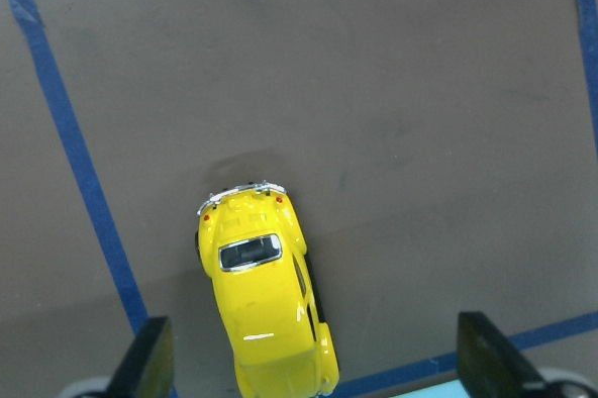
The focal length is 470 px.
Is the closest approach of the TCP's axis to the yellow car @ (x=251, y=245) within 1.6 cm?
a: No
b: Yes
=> a
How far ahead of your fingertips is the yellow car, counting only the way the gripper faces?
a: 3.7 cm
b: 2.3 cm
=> a
